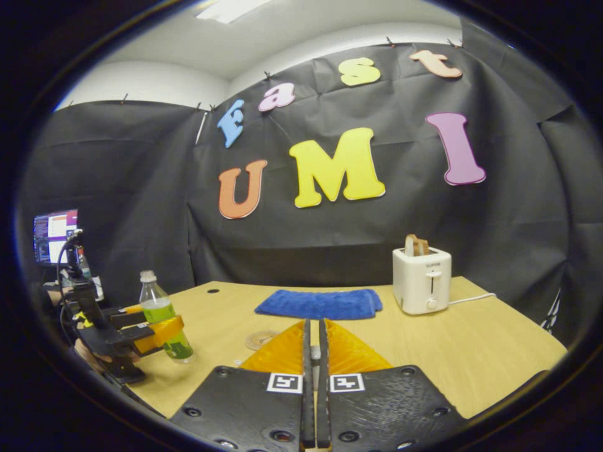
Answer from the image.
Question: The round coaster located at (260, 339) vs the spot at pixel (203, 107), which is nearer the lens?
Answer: The round coaster located at (260, 339).

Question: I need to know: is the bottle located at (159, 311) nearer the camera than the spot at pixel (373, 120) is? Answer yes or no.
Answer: Yes.

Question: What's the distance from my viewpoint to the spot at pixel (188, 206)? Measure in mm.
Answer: 1095 mm.

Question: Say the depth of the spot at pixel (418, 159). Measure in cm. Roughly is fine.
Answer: 56 cm.

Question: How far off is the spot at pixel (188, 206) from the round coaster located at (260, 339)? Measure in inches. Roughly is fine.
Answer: 40 in.

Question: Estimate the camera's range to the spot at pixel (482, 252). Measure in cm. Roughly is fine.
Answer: 45 cm.

